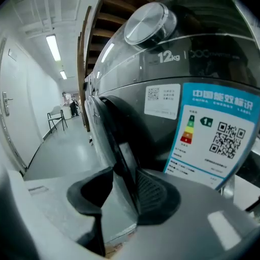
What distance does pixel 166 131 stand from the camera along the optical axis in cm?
7.1

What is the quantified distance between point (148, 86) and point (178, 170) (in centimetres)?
9.2

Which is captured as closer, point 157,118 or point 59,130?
point 157,118

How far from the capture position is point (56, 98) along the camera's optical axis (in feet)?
8.021

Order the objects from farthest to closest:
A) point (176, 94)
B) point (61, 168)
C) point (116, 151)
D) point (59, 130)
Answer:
point (59, 130), point (61, 168), point (116, 151), point (176, 94)

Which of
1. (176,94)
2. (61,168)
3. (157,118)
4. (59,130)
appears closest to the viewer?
(176,94)

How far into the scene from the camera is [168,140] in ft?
0.232

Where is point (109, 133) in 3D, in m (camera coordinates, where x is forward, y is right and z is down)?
(0.101, -0.027, 0.005)

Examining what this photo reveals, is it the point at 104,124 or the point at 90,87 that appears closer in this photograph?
the point at 104,124

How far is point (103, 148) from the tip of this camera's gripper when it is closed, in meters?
0.035

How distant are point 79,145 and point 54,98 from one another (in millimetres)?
3086

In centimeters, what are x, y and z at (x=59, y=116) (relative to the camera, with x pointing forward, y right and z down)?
(172.7, -206.5, -40.3)

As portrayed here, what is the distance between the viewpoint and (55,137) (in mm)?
1405

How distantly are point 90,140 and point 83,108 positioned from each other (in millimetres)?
795

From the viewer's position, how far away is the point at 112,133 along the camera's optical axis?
0.337ft

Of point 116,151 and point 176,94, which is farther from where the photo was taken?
point 116,151

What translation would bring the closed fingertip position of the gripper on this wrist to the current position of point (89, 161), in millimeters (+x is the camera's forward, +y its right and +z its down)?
(749, -489, 353)

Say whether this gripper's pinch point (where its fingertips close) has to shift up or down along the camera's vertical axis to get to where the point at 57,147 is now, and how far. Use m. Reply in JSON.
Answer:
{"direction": "down", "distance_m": 0.284}

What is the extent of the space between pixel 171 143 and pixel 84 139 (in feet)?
5.243

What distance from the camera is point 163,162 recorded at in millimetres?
79

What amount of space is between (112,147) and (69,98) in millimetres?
4813

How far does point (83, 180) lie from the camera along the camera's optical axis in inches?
2.24

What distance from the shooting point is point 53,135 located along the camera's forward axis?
149.3cm

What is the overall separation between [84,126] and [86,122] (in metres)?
0.482

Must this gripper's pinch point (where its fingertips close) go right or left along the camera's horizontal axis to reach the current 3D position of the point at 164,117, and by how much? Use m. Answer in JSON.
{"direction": "right", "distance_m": 0.049}

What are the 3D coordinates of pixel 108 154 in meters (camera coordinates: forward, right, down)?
(0.103, -0.030, 0.035)

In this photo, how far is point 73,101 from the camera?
11.144ft
